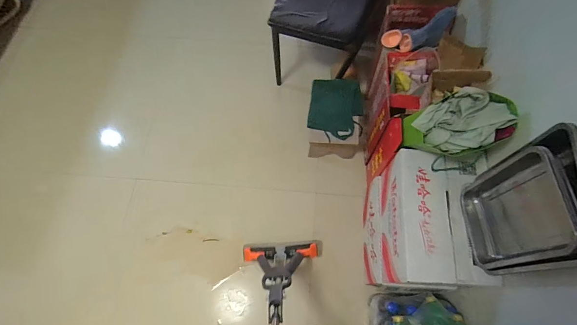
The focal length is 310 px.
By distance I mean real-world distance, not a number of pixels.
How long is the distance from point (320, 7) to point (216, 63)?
735 mm

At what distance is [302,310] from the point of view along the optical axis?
1.145 metres

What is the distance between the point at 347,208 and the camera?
1227 mm

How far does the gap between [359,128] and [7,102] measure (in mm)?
1554

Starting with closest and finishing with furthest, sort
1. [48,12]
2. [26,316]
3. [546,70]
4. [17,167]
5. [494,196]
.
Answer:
1. [546,70]
2. [494,196]
3. [26,316]
4. [17,167]
5. [48,12]

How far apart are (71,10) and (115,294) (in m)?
1.388

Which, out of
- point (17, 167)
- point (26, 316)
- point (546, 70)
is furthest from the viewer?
point (17, 167)

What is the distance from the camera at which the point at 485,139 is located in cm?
70.0

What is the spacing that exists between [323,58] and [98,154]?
110.8cm

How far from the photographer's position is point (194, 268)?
124.6cm

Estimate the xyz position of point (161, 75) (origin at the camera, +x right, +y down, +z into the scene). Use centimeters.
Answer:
(-64.9, -44.6, 164.3)

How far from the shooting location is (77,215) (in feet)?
4.417

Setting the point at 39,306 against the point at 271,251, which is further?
the point at 39,306

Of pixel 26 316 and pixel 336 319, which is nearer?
pixel 336 319

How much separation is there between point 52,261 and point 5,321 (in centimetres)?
26.1

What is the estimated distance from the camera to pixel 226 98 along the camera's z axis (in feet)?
5.360

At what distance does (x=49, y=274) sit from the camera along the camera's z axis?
1306mm

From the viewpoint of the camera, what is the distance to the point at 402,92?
108.7 cm

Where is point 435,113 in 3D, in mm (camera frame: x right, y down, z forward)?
(360, -119, 732)

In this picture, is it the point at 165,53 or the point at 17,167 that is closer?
the point at 17,167

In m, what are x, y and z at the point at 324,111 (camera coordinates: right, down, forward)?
(0.146, -0.199, 1.212)

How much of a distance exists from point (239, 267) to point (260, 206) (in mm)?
257

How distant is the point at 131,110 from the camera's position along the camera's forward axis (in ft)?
5.100
